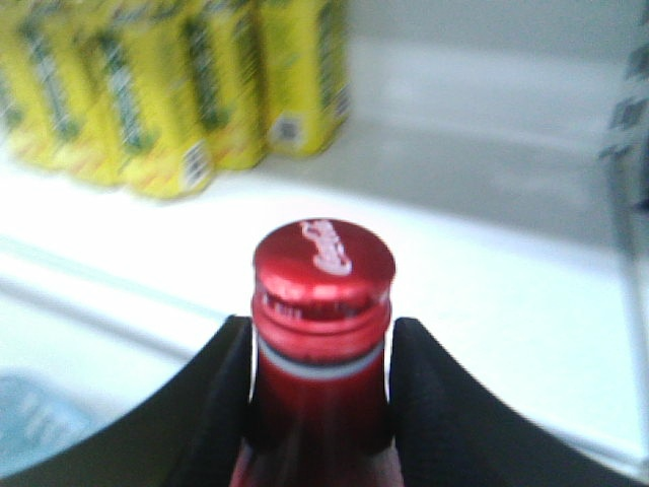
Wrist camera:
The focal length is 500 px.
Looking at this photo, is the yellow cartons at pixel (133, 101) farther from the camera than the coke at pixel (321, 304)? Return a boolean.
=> true
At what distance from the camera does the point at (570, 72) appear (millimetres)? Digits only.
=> 470
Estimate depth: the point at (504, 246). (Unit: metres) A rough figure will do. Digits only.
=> 0.37
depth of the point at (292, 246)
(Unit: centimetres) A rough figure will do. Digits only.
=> 10
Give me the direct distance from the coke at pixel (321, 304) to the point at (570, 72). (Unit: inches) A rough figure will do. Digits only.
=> 18
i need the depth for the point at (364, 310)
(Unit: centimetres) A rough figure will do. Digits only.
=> 9
